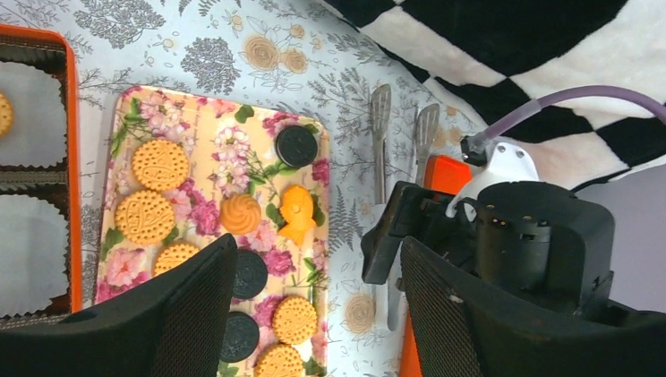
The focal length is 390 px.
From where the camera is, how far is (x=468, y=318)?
0.083 metres

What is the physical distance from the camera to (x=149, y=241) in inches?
12.96

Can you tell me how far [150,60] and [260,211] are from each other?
0.591 feet

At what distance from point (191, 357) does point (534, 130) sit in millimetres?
517

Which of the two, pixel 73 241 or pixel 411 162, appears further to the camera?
pixel 411 162

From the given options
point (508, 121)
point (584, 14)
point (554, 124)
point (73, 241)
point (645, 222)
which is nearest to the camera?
point (73, 241)

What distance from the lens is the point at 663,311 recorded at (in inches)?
21.70

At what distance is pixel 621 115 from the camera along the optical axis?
1.454ft

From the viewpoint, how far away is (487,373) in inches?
2.92

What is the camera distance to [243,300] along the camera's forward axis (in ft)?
1.217

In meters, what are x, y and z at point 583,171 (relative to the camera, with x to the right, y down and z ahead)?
(0.357, -0.024, 0.552)

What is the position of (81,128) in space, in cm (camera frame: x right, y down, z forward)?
(-21.9, -5.2, 32.9)

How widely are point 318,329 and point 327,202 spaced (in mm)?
135

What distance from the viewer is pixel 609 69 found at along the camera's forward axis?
0.392m

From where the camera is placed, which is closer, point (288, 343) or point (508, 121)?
point (508, 121)

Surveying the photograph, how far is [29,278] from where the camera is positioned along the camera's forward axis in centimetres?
28.7

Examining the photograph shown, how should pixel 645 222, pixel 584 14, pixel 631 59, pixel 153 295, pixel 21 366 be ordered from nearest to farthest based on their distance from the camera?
pixel 21 366 < pixel 153 295 < pixel 584 14 < pixel 631 59 < pixel 645 222

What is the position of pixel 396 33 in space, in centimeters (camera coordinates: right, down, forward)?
(6.7, -16.5, 41.3)

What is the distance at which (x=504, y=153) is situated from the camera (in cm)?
30.9

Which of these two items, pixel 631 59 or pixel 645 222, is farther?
pixel 645 222

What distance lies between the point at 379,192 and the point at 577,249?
291 millimetres

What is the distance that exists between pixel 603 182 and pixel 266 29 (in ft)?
1.844

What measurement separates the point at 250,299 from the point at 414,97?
13.52 inches
